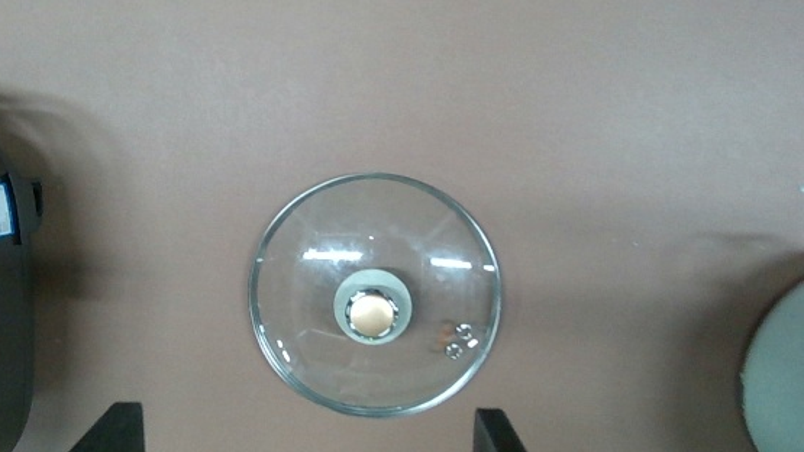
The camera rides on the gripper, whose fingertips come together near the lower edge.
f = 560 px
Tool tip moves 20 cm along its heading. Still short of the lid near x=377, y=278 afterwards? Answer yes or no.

yes

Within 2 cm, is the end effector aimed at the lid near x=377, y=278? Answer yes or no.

no

